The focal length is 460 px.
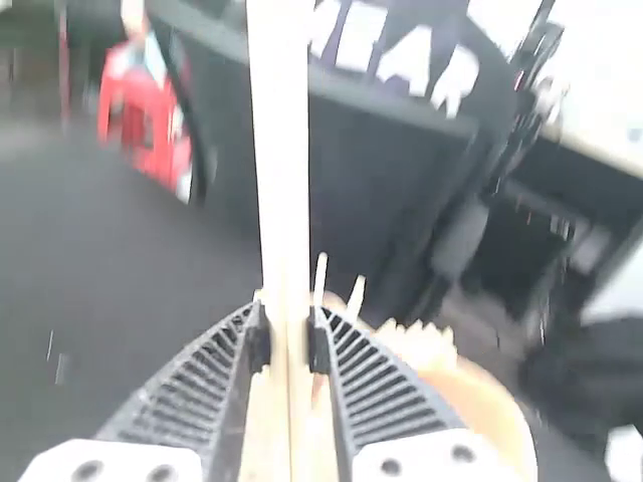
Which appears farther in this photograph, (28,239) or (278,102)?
(28,239)

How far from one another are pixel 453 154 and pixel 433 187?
47 mm

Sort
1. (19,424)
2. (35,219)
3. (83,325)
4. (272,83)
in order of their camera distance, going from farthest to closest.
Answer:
(35,219), (83,325), (19,424), (272,83)

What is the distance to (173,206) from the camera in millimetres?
556

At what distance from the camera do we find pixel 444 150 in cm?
50.3

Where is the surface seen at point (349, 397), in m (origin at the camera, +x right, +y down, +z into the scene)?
(0.007, 0.033, 0.092)

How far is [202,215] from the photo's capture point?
0.554m

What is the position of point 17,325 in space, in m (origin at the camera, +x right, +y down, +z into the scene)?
(-0.256, 0.079, 0.394)

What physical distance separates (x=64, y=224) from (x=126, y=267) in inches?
3.78

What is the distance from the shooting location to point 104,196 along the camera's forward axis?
54.7 centimetres

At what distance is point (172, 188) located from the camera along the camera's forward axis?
0.584m

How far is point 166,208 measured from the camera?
0.551 m

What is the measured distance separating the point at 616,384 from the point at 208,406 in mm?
1085

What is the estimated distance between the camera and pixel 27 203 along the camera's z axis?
512 millimetres

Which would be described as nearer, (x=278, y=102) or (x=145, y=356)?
(x=278, y=102)

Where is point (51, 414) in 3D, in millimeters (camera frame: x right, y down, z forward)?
(-198, 135, 343)

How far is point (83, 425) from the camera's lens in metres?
0.341

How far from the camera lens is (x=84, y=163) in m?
0.589

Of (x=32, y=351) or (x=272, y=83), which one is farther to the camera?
(x=32, y=351)

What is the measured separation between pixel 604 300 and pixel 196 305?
104.1cm

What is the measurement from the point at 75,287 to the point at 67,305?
23 millimetres

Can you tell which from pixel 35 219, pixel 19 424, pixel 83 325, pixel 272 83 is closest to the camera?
pixel 272 83

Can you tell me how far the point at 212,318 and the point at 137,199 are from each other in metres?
0.204
